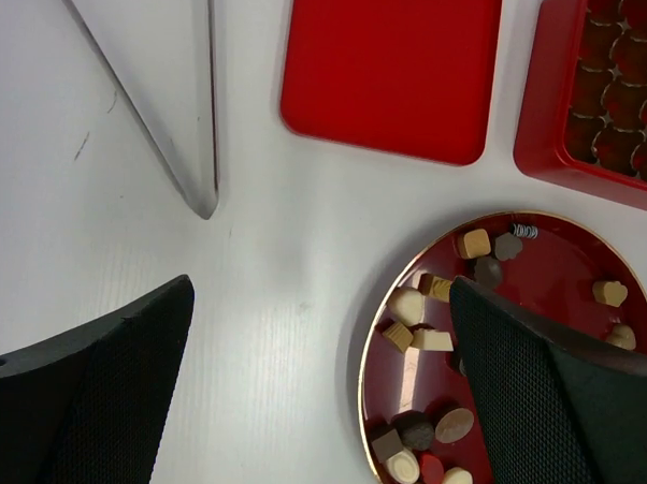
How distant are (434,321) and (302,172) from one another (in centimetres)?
17.3

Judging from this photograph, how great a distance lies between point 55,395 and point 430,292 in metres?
0.313

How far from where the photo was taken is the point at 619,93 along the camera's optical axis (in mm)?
368

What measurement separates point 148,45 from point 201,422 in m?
0.298

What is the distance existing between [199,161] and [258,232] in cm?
7.3

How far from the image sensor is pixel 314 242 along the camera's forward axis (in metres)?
0.353

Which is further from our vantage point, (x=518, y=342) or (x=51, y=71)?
(x=51, y=71)

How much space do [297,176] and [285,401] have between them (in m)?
0.186

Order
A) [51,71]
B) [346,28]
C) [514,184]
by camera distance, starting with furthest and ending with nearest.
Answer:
[514,184] > [346,28] > [51,71]

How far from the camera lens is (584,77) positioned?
362mm

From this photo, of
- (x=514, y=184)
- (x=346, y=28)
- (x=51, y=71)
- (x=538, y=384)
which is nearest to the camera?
(x=538, y=384)

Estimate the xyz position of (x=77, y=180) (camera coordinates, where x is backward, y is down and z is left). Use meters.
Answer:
(-0.317, -0.046, 0.184)

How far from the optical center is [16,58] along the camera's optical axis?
12.17 inches

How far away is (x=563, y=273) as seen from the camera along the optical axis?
1.304 ft

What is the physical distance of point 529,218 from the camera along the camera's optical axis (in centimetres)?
37.3

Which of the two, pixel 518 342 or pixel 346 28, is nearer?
pixel 518 342

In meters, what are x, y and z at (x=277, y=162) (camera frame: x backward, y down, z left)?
(-0.347, -0.065, 0.037)

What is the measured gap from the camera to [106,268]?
320 mm

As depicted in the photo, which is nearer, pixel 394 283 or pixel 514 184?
pixel 394 283

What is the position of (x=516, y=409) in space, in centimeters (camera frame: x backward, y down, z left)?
(-10.1, 4.1, -4.7)

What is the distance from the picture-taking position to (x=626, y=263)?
38.4 centimetres

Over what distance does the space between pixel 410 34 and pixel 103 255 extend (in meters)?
0.316

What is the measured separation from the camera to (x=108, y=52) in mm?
321
